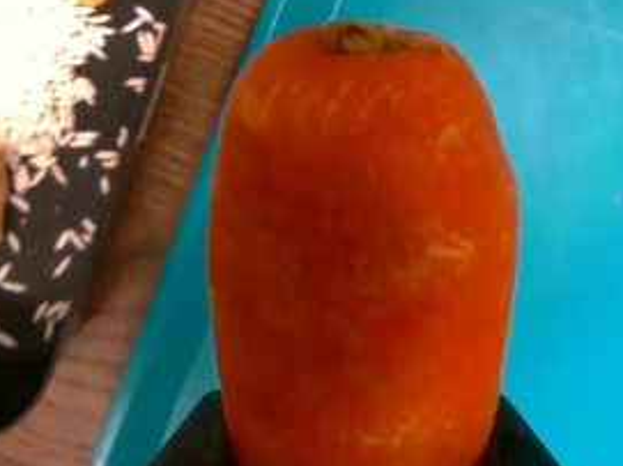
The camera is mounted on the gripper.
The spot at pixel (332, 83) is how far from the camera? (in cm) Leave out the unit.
7
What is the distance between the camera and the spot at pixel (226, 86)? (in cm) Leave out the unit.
21
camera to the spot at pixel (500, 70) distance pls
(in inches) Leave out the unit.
8
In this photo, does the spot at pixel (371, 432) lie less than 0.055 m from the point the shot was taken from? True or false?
false
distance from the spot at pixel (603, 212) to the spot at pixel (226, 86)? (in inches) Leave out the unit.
5
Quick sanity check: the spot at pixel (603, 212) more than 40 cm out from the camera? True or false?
false
